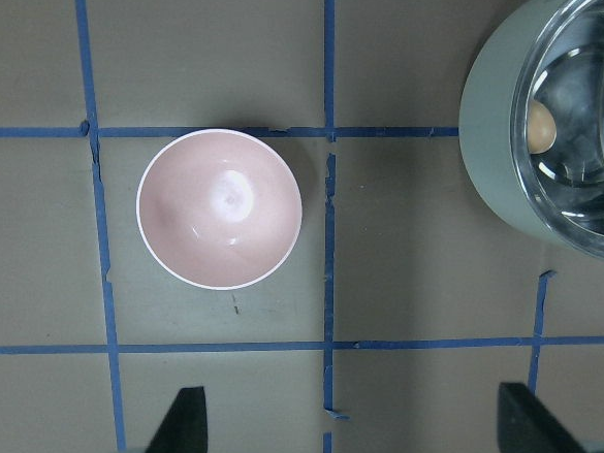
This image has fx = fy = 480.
Report the depth value at the point at (48,51).
Answer:
Looks like 47.2 cm.
what is the distance from camera to the point at (154,342) minus the distance to the point at (501,194)
Answer:
Looks like 12.4 cm.
Check if the point at (507,63) is closer to camera than the point at (442,234). Write 1 for yes and 0 for no.
Answer:
1
What's the length of the vector from the point at (501,194) to the point at (442,234)?
Answer:
Somewhere around 11.1 cm.
the depth at the point at (20,147)?
Answer:
I'd estimate 49.1 cm.
I'm checking: the point at (339,405) further than 30 cm from the camera? Write 1 for yes and 0 for no.
Answer:
1
How long would a straight line from the point at (20,147) to the point at (339,405) be?
Answer:
They're about 44.4 cm apart.
